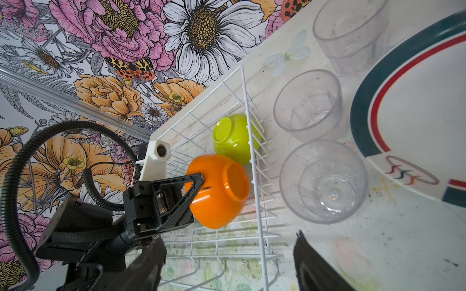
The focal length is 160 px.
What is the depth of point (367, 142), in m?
0.19
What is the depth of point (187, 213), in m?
0.23
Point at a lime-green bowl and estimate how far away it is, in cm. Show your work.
Pixel: (230, 134)
Opposite edges: (213, 141), (248, 138)
Span in the image = sqrt((248 - 213)^2 + (141 - 138)^2) = 35 px
Physical span ≈ 7.0 cm
Depth = focal length * physical span / span in the image = 160 * 7.0 / 35 = 32.0 cm
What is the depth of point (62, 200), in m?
0.63
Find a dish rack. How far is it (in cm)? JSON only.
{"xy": [243, 238], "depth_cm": 30.2}
